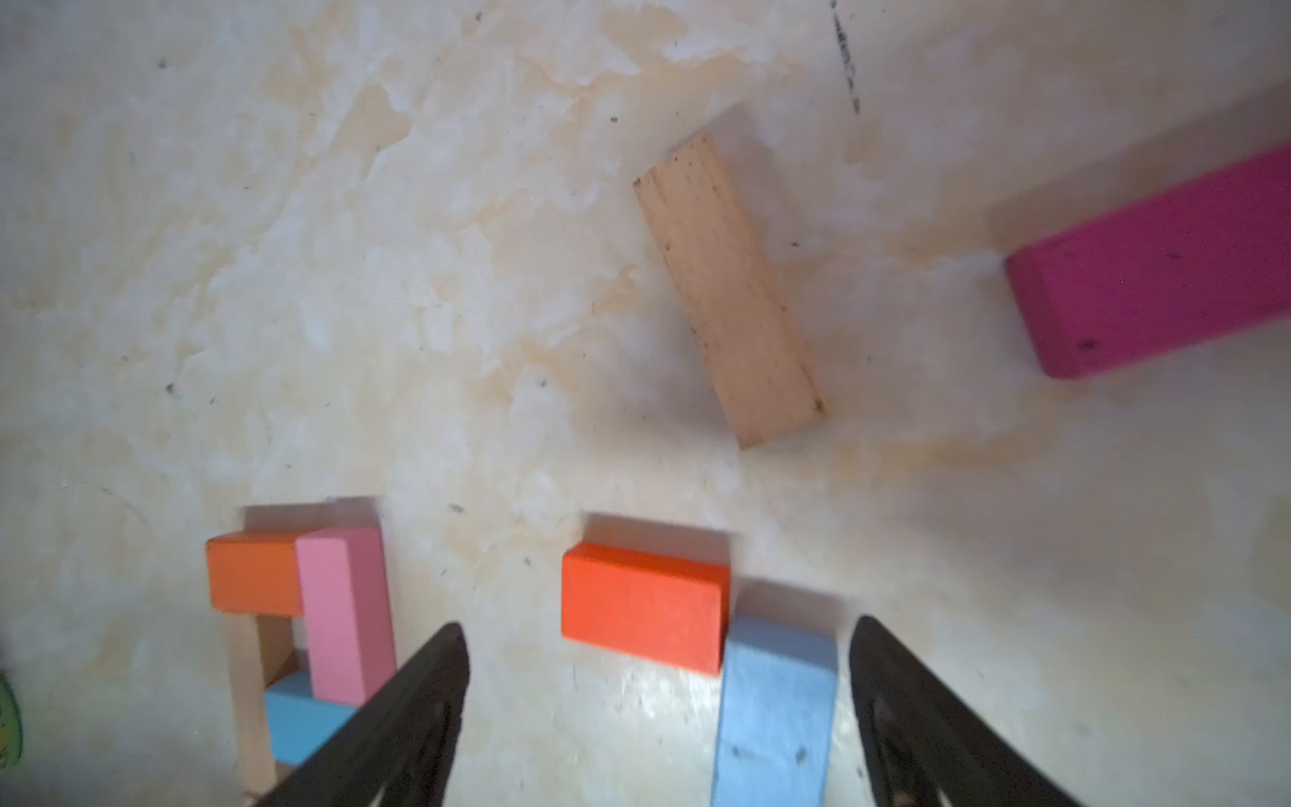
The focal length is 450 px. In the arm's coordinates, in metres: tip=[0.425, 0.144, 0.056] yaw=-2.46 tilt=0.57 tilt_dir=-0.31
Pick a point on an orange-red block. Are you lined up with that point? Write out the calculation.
Orange-red block: pixel (647, 606)
Going straight down, the gripper lands at: (689, 594)
Offset right in the picture ≈ -0.012 m
Offset up in the picture ≈ -0.005 m
Picture right, in the arm's axes = (cos(yaw), sin(yaw)) = (cos(-2.46), sin(-2.46)) = (-0.777, -0.630)
Picture up, in the arm's axes = (-sin(yaw), cos(yaw)) = (0.630, -0.777)
Move = offset right × picture right + offset up × picture up = -0.012 × (-0.777, -0.630) + (-0.005) × (0.630, -0.777) = (0.006, 0.011) m
Goal = tip + move = (0.425, 0.144) + (0.006, 0.011) = (0.431, 0.155) m
Distance to move = √(0.006² + 0.011²) = 0.013 m
Lined up (within 0.02 m)? 0.013 < 0.02, so yes
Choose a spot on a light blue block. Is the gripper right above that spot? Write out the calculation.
Light blue block: pixel (782, 662)
Going straight down, the gripper lands at: (689, 594)
Offset right in the picture ≈ 0.025 m
Offset up in the picture ≈ -0.012 m
Picture right, in the arm's axes = (cos(yaw), sin(yaw)) = (cos(-2.46), sin(-2.46)) = (-0.777, -0.630)
Picture up, in the arm's axes = (-sin(yaw), cos(yaw)) = (0.630, -0.777)
Move = offset right × picture right + offset up × picture up = 0.025 × (-0.777, -0.630) + (-0.012) × (0.630, -0.777) = (-0.027, -0.006) m
Goal = tip + move = (0.425, 0.144) + (-0.027, -0.006) = (0.398, 0.138) m
Distance to move = √((-0.027)² + (-0.006)²) = 0.028 m
Lined up (within 0.02 m)? 0.028 ≥ 0.02, so no
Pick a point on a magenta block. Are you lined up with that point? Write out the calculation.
Magenta block: pixel (338, 556)
Going straight down, the gripper lands at: (689, 594)
Offset right in the picture ≈ -0.135 m
Offset up in the picture ≈ -0.005 m, after correcting for the viewing angle (in raw pixels, the point is above the landing spot)
Picture right, in the arm's axes = (cos(yaw), sin(yaw)) = (cos(-2.46), sin(-2.46)) = (-0.777, -0.630)
Picture up, in the arm's axes = (-sin(yaw), cos(yaw)) = (0.630, -0.777)
Move = offset right × picture right + offset up × picture up = -0.135 × (-0.777, -0.630) + (-0.005) × (0.630, -0.777) = (0.102, 0.089) m
Goal = tip + move = (0.425, 0.144) + (0.102, 0.089) = (0.527, 0.233) m
Distance to move = √(0.102² + 0.089²) = 0.135 m
Lined up (within 0.02 m)? 0.135 ≥ 0.02, so no
